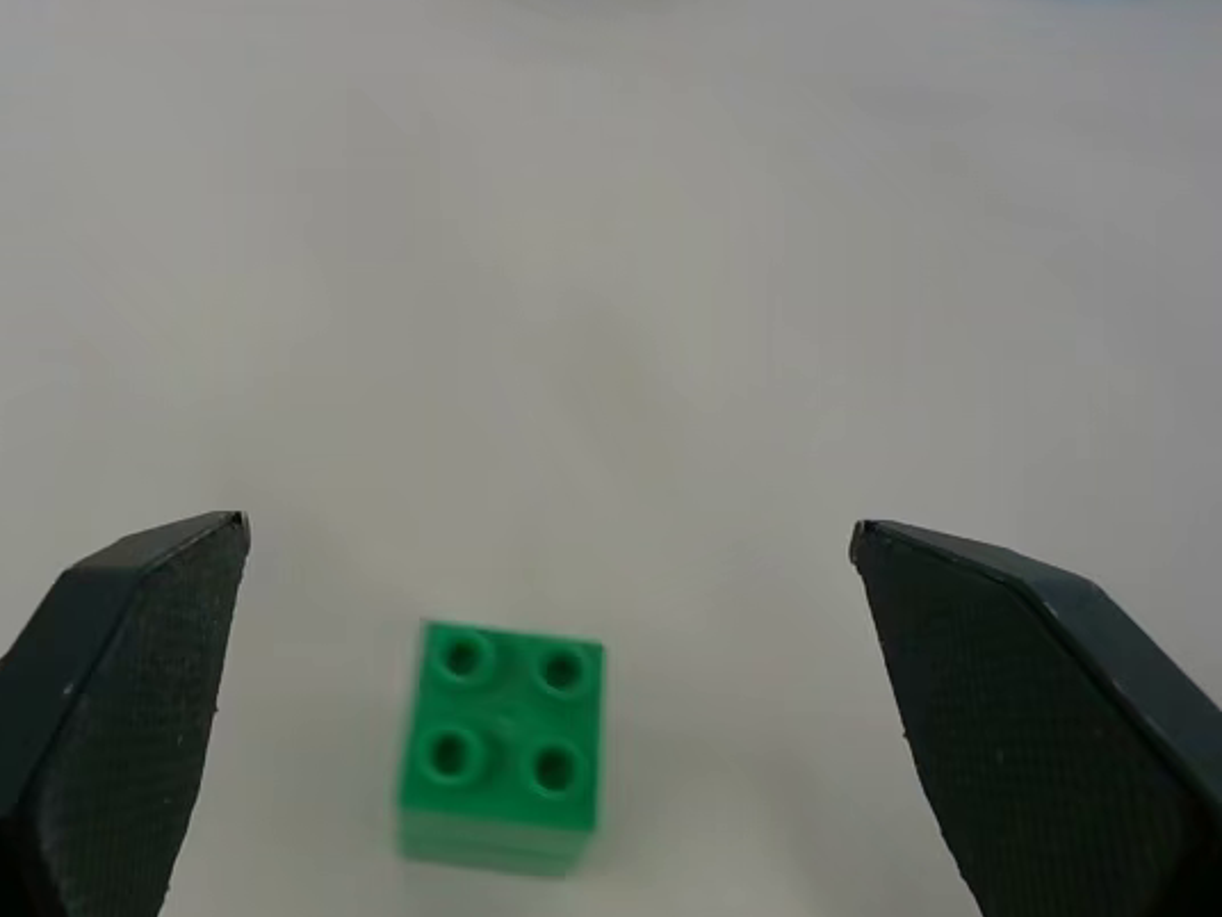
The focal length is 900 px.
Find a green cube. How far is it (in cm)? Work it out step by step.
Pixel: (498, 744)
Endpoints: (409, 737), (599, 761)
Span in pixels = √((599 − 409)² + (761 − 737)²) = 192 px
Physical span ≈ 2.9 cm
Distance = focal length × physical span / span in pixels = 900 × 2.9 / 192 = 13.6 cm
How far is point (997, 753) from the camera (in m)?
0.075
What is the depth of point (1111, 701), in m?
0.063
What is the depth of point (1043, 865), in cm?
6.9
